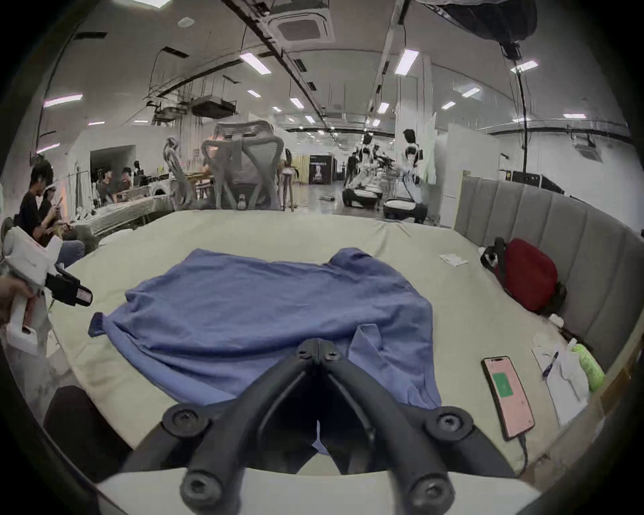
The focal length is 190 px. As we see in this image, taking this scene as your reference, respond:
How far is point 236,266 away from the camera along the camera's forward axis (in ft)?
1.576

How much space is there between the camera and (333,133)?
632.9 cm

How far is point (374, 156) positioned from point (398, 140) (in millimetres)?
2517

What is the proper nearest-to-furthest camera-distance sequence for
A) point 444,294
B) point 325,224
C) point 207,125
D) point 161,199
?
point 444,294 → point 325,224 → point 161,199 → point 207,125

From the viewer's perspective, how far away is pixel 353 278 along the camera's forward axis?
44.0 centimetres

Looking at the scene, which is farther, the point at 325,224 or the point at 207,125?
the point at 207,125

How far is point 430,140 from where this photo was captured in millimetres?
2820

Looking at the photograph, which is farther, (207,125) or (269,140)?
(207,125)

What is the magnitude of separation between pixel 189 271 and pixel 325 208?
329.8 centimetres

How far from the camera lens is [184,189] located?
1359 mm

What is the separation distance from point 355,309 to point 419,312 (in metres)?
0.121

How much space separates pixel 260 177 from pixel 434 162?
328.9cm

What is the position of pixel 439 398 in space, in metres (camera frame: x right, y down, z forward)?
(0.165, 0.198, 0.185)

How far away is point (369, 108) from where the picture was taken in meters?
5.679

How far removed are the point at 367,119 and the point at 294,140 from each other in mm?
2923

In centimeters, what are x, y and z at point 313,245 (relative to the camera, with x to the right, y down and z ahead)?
(-3.0, -4.2, 65.3)

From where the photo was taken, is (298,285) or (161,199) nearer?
(298,285)

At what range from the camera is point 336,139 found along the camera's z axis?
6421 mm

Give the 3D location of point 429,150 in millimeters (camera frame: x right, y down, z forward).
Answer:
(2027, -2022, 2855)

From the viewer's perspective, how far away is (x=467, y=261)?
0.581 metres

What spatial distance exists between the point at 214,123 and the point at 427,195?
7470 mm

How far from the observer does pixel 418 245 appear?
693mm

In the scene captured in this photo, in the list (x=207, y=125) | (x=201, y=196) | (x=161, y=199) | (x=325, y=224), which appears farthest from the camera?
(x=207, y=125)
